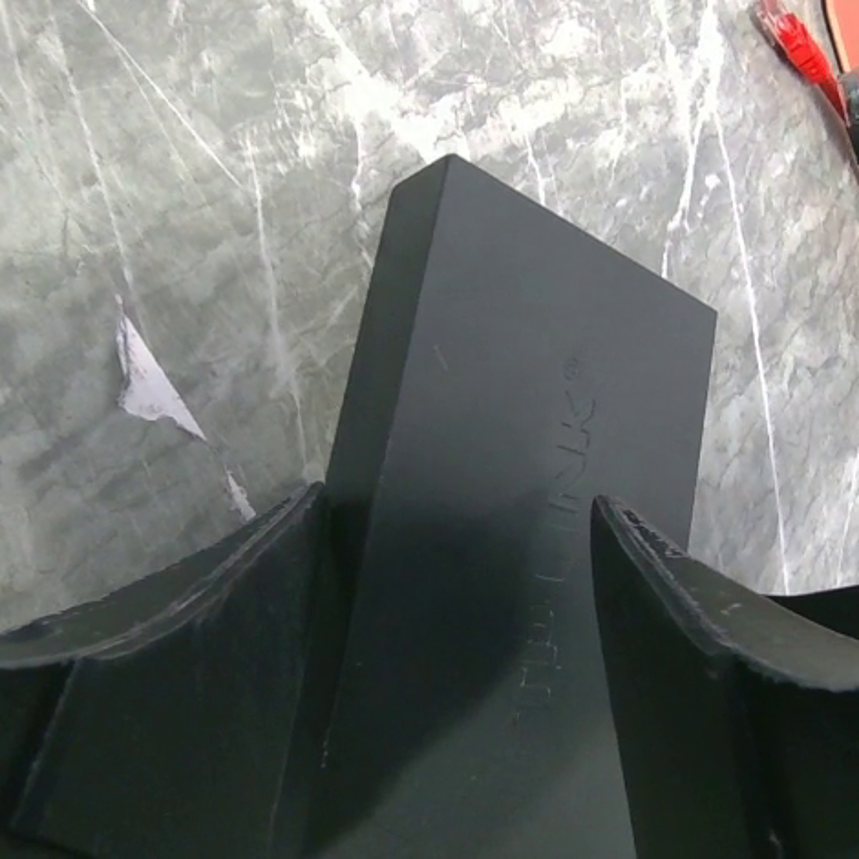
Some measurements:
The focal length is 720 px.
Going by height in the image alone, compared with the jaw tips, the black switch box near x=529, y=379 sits higher.
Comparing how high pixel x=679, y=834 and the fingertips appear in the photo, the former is lower.
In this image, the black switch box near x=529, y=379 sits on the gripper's right.
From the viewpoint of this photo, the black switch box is 16 centimeters away.
